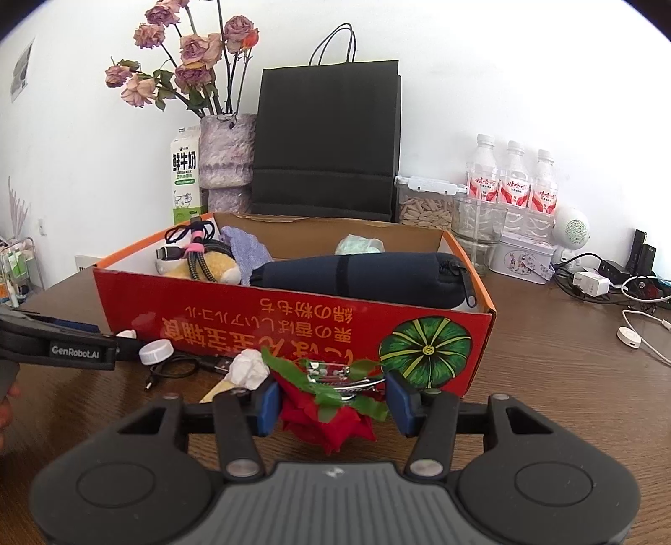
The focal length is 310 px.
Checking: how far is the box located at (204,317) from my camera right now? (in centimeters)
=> I'd say 21.2 cm.
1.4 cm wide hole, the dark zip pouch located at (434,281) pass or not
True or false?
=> false
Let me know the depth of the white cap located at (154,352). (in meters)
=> 0.213 m or so.
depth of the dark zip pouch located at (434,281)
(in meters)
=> Roughly 0.160 m.
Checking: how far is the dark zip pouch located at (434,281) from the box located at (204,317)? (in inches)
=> roughly 6.2 in
